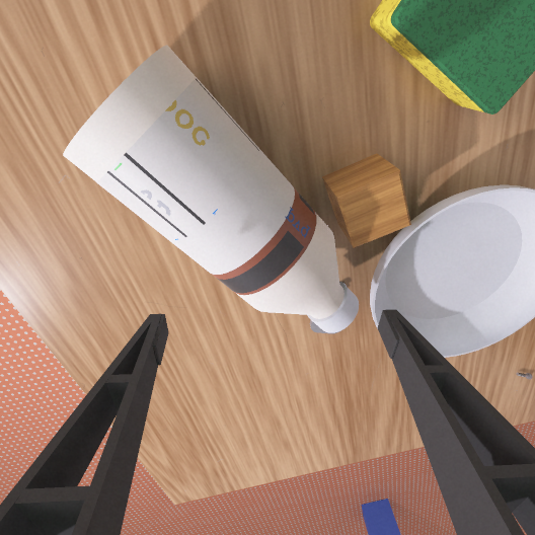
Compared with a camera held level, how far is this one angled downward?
Around 56 deg
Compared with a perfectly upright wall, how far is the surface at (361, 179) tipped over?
Around 0 deg
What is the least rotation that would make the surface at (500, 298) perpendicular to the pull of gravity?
Around 35 deg
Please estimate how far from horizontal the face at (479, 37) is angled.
Around 0 deg
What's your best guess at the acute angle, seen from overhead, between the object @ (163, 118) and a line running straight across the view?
Around 49 deg
